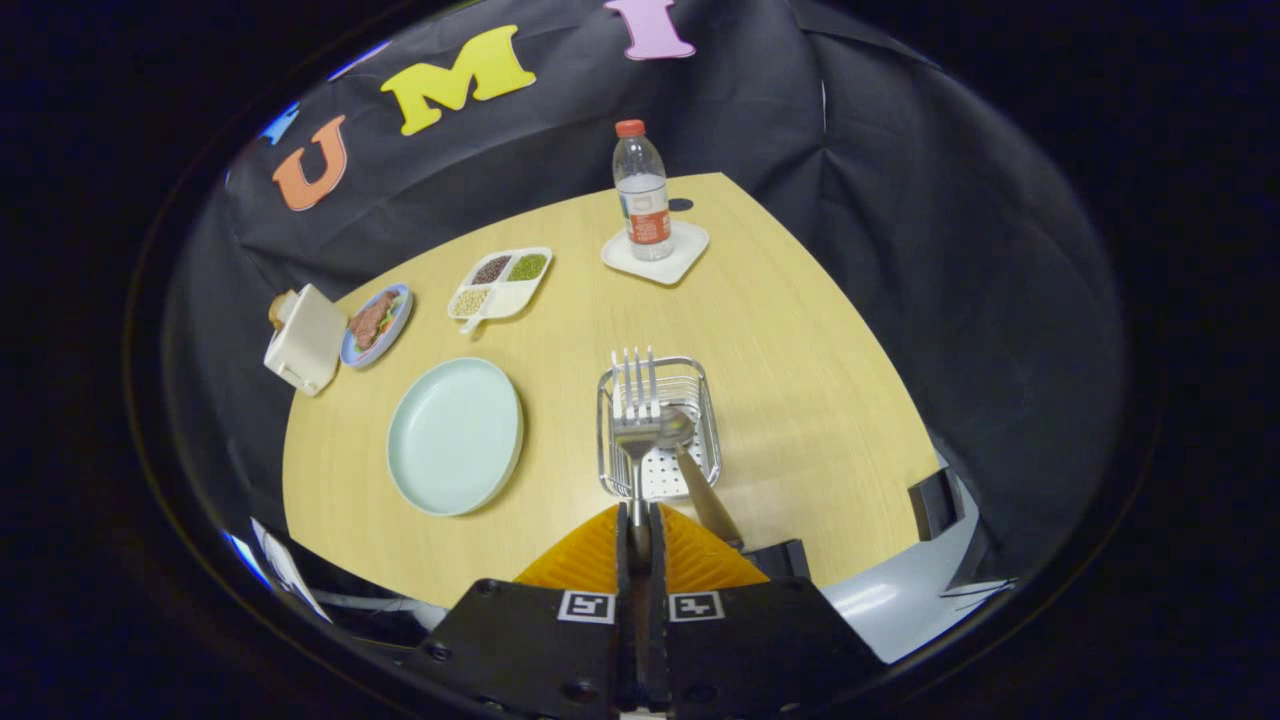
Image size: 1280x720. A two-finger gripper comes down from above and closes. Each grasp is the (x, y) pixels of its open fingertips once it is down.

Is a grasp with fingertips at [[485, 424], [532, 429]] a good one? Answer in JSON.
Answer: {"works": true}

